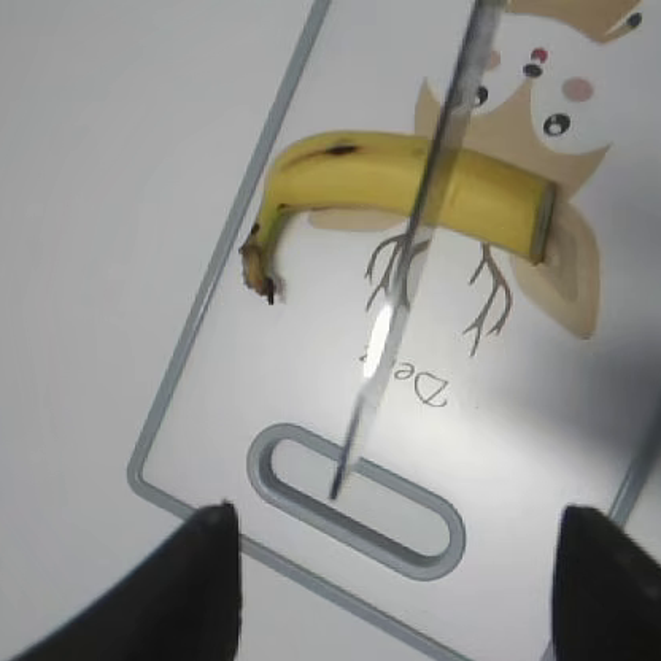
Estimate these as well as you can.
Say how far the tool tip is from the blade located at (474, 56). roughly 28.4 centimetres
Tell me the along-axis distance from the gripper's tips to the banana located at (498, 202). roughly 21.6 centimetres
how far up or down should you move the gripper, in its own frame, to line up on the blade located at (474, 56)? up by 7.6 centimetres
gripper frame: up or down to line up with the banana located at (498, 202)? up
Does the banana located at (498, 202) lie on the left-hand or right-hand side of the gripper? right
